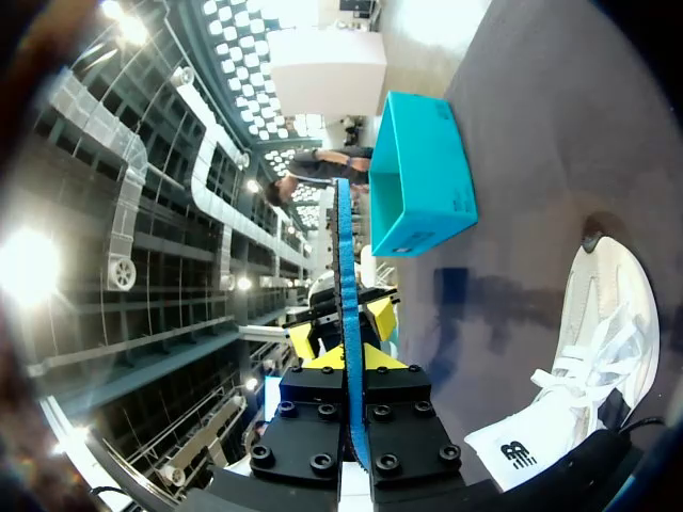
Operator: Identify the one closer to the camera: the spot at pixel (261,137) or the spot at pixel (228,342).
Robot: the spot at pixel (228,342)
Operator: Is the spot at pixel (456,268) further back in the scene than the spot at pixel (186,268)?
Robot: no
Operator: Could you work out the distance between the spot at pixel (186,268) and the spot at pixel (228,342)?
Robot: approximately 2.55 m
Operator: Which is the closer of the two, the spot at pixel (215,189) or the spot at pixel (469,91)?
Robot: the spot at pixel (469,91)
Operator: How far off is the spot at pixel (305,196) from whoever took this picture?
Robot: approximately 7.25 m
